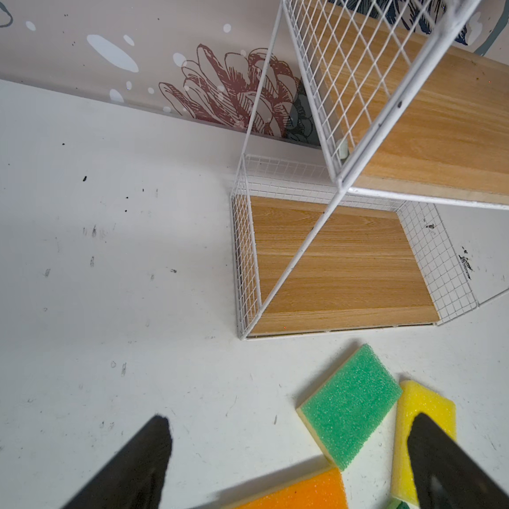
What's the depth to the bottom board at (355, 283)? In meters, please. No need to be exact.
0.42 m
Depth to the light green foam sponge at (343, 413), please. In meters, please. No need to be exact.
0.32 m
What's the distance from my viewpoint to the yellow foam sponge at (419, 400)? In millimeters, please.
359 mm
